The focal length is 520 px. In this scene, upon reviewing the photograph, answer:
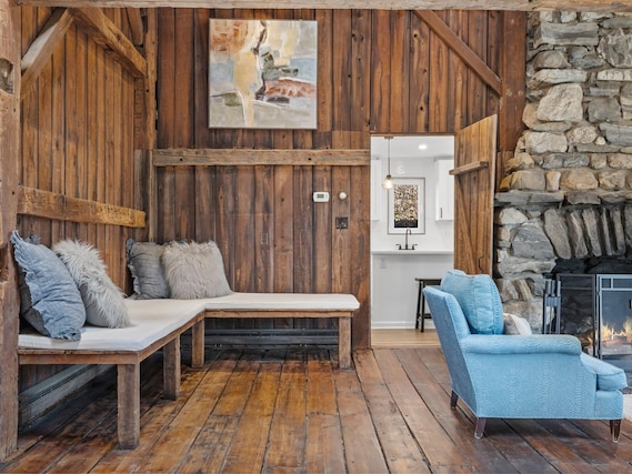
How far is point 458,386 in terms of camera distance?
2.98 meters

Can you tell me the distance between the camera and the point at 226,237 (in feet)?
15.8

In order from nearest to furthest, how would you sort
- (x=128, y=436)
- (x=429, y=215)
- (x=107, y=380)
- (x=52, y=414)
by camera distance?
(x=128, y=436) < (x=52, y=414) < (x=107, y=380) < (x=429, y=215)

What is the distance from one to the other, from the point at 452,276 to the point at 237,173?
245cm

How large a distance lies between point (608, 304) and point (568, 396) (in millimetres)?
1888

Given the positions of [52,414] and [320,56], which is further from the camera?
[320,56]

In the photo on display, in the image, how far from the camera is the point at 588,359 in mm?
2821

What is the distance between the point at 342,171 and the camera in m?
4.82

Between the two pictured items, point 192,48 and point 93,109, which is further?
point 192,48

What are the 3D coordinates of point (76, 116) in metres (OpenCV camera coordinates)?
(-1.59, -0.80, 3.48)

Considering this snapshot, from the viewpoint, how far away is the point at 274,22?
4.74 metres

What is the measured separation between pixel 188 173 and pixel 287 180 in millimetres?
908

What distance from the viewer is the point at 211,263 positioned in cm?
447

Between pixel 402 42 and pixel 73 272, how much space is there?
11.6ft

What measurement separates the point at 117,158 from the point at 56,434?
7.54ft

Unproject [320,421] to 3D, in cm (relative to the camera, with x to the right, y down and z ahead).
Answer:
(2, 102, 290)

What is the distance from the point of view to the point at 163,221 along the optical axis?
15.8 feet

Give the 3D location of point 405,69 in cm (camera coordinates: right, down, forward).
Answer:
(83, -155, 482)

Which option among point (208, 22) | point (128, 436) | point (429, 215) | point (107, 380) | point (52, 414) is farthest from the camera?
point (429, 215)

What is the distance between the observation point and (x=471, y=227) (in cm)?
461

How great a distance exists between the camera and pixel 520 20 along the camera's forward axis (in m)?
4.69

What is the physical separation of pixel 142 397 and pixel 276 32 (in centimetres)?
330
